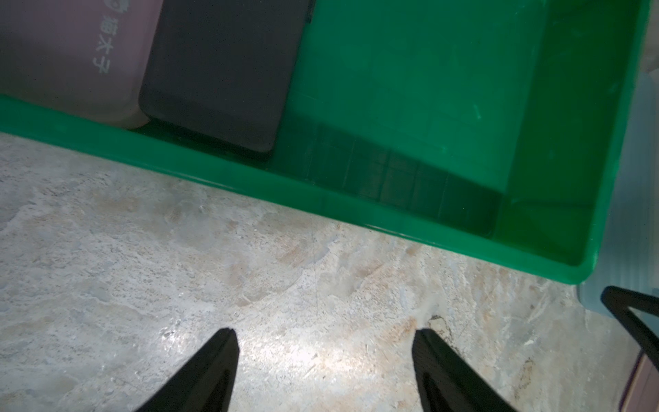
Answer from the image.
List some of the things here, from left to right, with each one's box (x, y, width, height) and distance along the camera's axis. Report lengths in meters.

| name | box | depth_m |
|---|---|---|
| green plastic bin | [0, 0, 650, 284] | 0.193 |
| black plastic part | [139, 0, 174, 153] | 0.119 |

